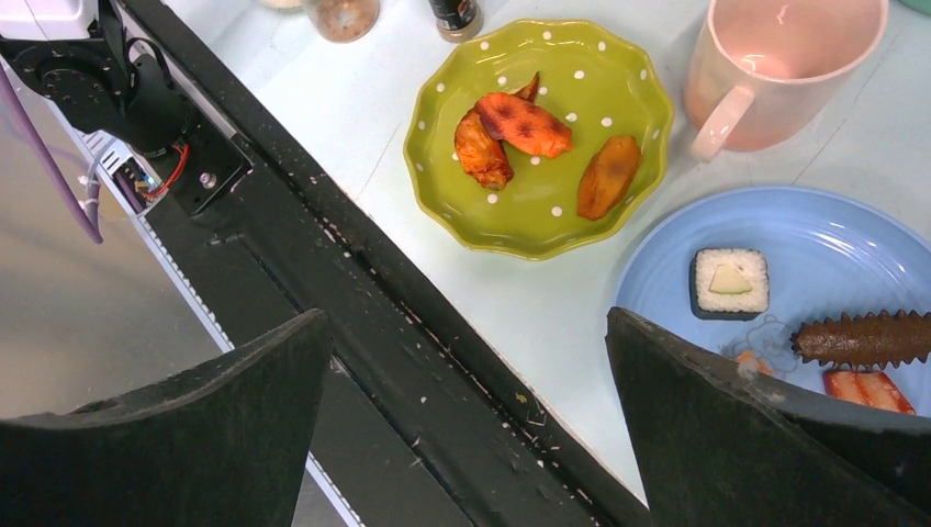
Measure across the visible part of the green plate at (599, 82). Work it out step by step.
Physical size ≈ 18.9 cm
Edge pixels: (413, 118), (666, 155)
Apparent size = √((666 - 413)² + (155 - 118)²) = 256 px
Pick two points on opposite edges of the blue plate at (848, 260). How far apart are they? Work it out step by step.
Physical size ≈ 10.5 cm
Edge pixels: (753, 349), (816, 191)
Apparent size = √((816 - 753)² + (349 - 191)²) = 170 px
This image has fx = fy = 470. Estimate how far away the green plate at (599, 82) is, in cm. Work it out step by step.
Depth = focal length × physical size / apparent size = 470 × 18.9 / 256 = 34.7 cm
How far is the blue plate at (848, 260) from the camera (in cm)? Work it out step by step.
Depth = focal length × physical size / apparent size = 470 × 10.5 / 170 = 29.0 cm
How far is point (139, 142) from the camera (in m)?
0.411
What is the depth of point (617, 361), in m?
0.141
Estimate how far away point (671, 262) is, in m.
0.313
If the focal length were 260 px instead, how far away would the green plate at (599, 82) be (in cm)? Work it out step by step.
Depth = focal length × physical size / apparent size = 260 × 18.9 / 256 = 19.2 cm
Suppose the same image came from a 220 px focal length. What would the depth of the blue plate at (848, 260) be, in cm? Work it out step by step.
Depth = focal length × physical size / apparent size = 220 × 10.5 / 170 = 13.6 cm
